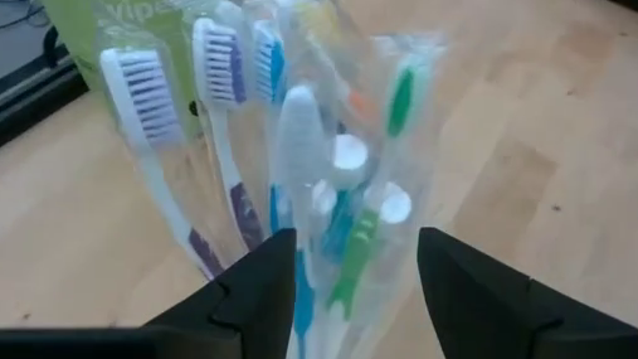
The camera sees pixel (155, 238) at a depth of 27.3 centimetres.
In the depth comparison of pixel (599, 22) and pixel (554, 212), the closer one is pixel (554, 212).
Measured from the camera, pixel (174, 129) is 12.2 centimetres away.
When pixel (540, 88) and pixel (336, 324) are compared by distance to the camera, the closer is pixel (336, 324).
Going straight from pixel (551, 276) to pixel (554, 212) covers 5.4 centimetres.
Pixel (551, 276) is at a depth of 27.9 centimetres.
